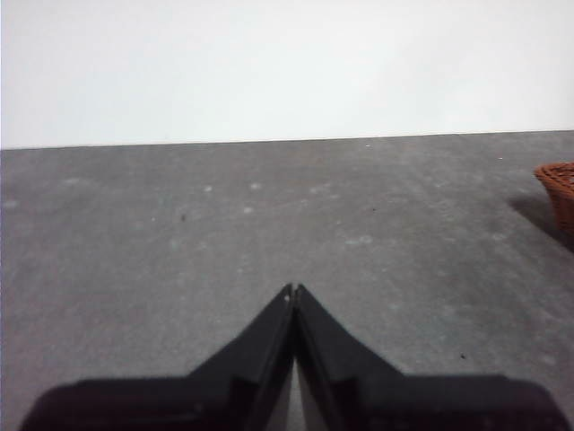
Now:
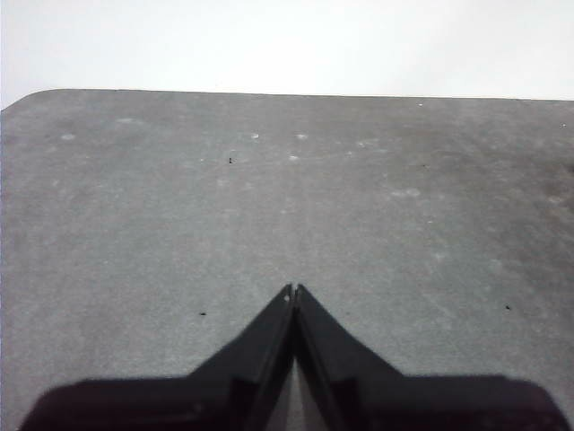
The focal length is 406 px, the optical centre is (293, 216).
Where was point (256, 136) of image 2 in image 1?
[208, 188]
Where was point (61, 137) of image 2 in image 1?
[3, 205]
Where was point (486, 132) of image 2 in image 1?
[430, 171]
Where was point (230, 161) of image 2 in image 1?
[182, 218]
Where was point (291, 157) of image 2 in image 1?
[245, 210]
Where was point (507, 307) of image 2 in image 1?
[462, 356]
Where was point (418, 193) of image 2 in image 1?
[371, 240]
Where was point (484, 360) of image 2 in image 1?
hidden
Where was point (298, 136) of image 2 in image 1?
[251, 186]
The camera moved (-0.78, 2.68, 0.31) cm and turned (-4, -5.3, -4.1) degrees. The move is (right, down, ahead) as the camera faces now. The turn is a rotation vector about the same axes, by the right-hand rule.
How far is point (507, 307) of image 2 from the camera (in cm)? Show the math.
Match in image 1: (462, 356)
Lens distortion: small
Without the rotation = (462, 356) rotated by (4, 5.3, 4.1) degrees = (494, 343)
Disparity in y = 343 - 307 = 36 px
Pixels from centre = 343 - 216 = 127 px
Depth = (focal length * move down - pixels from centre * move ahead) / disparity = (406 * 2.68 - 127 * 0.31) / 36 = (1088.08 - 39.37) / 36 = 1048.71 / 36 = 29.1 cm
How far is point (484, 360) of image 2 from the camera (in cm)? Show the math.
Match in image 1: hidden, so can't triangulate
Depth: about 25.7 cm
